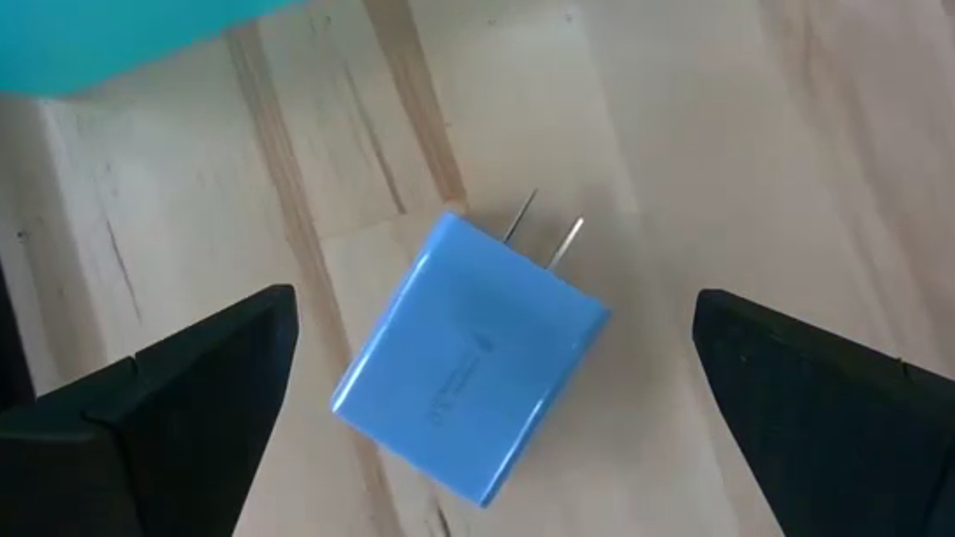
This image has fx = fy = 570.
Question: Is my end effector aligned on the blue charger block at x=472, y=356 inside 3 cm?
Answer: Yes

Question: how far in front of the tool tip is the blue charger block at x=472, y=356, along the approach
Answer: 1.2 cm

